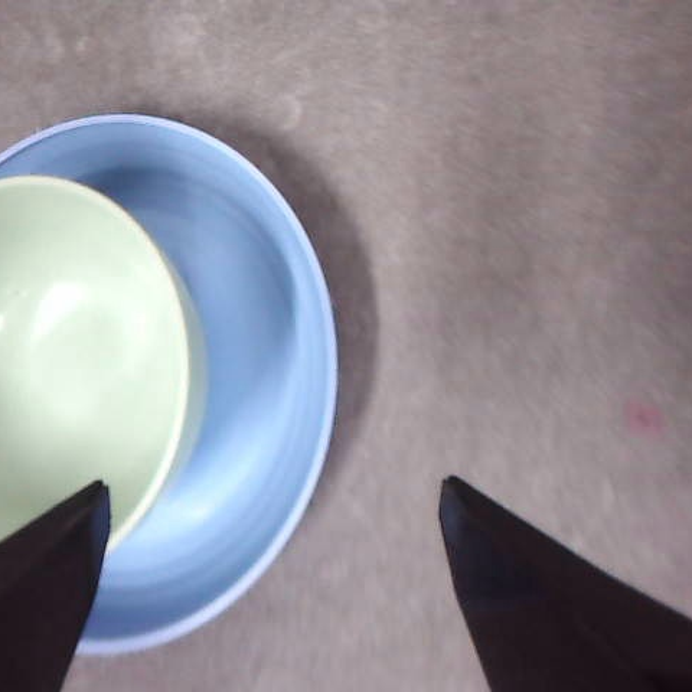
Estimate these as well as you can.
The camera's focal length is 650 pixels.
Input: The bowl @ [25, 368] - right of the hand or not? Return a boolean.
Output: false
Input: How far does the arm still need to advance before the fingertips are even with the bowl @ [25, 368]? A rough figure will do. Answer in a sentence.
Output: Looking down the gripper's axis, the fingertips are behind the bowl @ [25, 368] by 6 in.
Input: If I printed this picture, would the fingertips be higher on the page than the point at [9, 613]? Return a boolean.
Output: True.
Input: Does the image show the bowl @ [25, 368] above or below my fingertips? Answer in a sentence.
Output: In the image, the bowl @ [25, 368] is above the fingertips.
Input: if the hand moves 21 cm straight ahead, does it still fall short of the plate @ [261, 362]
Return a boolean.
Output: false
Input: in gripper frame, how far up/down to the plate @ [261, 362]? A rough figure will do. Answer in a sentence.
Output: The up/down offset of the plate @ [261, 362] from the tool axis, in the gripper's own frame, is 1 in down.
